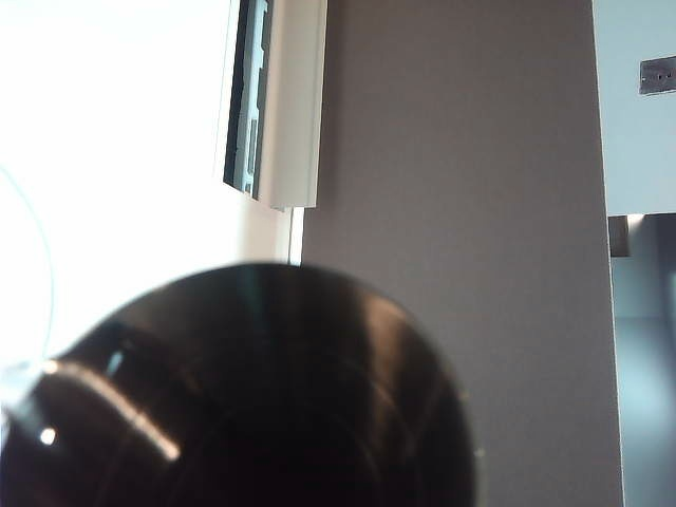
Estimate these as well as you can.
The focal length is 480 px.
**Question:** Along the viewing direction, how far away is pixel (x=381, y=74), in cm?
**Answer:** 56.8 cm

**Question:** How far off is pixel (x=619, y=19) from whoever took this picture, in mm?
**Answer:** 1624 mm

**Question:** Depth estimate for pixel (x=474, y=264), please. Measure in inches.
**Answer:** 19.0 in

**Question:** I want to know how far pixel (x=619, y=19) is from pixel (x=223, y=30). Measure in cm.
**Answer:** 165.4 cm

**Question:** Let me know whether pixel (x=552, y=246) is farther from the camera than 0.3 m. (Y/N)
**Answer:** Y

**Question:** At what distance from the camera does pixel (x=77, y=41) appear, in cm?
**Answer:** 32.4 cm

